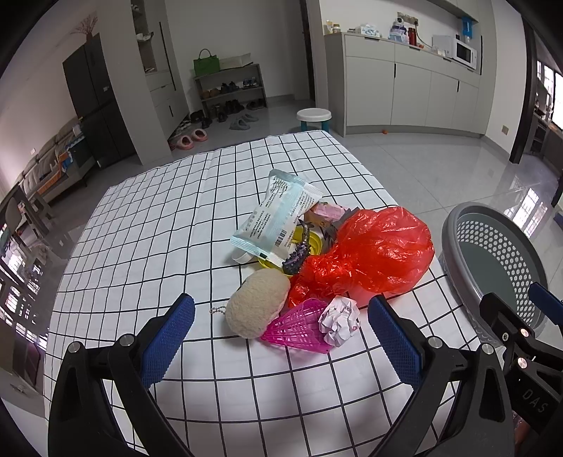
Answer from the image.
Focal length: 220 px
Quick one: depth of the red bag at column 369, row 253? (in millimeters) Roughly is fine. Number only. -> 187
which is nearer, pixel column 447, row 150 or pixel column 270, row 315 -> pixel column 270, row 315
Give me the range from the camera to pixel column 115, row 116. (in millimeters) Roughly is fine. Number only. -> 1614
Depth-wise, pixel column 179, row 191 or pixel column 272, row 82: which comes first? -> pixel column 179, row 191
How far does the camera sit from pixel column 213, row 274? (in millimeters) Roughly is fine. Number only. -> 262
